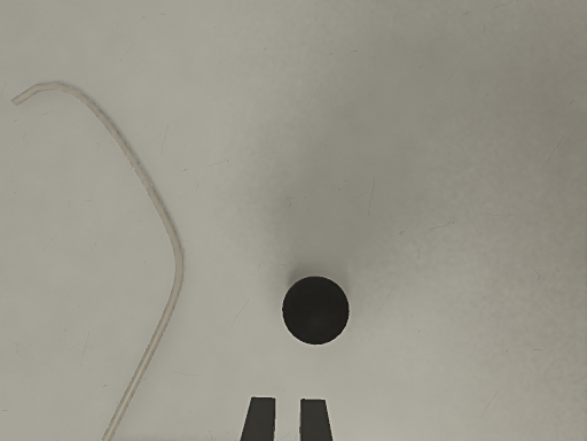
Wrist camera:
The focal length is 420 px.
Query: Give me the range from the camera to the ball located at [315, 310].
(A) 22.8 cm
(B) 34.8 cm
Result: A
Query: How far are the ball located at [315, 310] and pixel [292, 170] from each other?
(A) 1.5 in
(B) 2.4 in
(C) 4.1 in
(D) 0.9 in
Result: C
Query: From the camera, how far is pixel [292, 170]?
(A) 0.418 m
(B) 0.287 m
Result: B
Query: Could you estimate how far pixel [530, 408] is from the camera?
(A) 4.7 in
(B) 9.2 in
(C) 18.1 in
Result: B
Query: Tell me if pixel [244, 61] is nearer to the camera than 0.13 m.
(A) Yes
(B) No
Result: B
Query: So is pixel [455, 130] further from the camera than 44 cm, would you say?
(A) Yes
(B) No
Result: B
